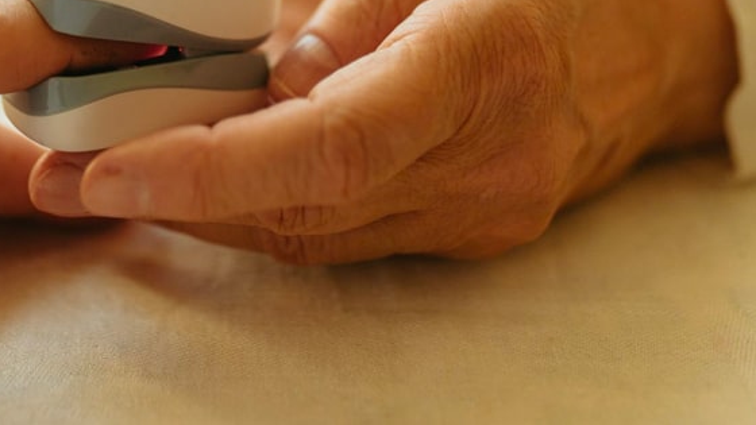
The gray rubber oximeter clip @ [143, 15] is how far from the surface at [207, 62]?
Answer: 1.9 cm
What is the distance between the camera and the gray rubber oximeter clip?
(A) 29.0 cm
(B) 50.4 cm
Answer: A
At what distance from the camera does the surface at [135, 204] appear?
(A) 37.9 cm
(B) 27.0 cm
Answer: B
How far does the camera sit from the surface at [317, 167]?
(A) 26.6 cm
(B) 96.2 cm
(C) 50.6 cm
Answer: A
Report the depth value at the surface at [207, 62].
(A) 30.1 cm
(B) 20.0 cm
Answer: A
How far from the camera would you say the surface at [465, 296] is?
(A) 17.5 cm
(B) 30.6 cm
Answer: B
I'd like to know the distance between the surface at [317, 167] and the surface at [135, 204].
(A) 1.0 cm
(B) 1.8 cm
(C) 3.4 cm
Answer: C
